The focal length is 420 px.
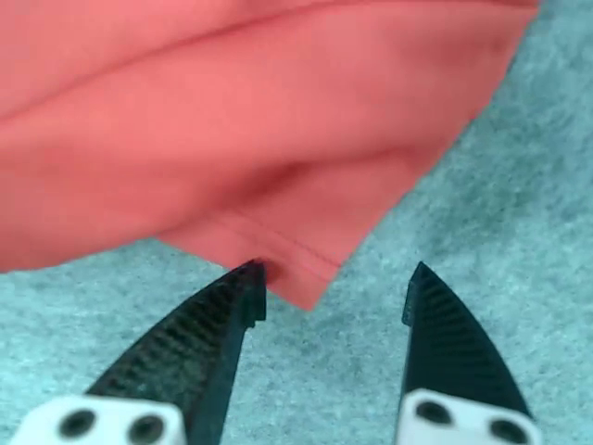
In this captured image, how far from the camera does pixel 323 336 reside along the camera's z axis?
0.150 m

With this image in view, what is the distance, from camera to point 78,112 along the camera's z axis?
0.102 meters

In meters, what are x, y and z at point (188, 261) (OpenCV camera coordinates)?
(-0.032, 0.014, 0.132)

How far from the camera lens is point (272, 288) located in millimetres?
136

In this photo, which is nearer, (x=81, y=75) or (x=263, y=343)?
(x=81, y=75)

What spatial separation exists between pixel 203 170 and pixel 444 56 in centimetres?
6.5

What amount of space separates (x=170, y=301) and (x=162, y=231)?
0.030 meters

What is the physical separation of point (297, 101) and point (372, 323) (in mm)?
82

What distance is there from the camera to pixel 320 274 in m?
0.133

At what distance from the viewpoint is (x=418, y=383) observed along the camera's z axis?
8.3cm

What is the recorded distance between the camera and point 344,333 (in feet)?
0.488

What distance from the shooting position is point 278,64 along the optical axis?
99 mm

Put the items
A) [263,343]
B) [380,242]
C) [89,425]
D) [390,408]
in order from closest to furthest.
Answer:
1. [89,425]
2. [380,242]
3. [263,343]
4. [390,408]

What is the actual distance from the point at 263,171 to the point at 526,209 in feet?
0.250

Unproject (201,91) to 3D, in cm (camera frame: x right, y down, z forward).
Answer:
(-2.1, -3.0, 10.1)

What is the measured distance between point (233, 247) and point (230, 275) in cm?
1.1

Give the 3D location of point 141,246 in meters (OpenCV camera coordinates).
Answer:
(-0.046, 0.009, 0.130)

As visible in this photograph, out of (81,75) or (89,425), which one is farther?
(81,75)

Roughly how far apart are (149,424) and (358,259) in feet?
0.253

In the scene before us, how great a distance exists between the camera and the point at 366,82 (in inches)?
3.99

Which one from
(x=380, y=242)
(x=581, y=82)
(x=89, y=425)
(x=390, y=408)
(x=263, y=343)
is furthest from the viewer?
(x=390, y=408)

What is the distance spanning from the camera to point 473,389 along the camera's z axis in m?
0.081

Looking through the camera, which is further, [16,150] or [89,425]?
[16,150]
